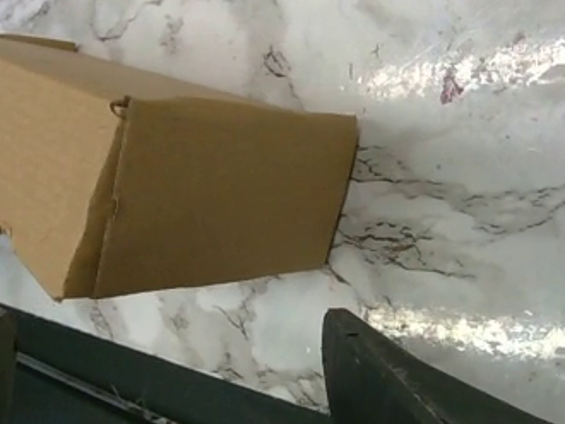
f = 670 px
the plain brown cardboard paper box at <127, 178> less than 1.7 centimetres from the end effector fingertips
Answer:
No
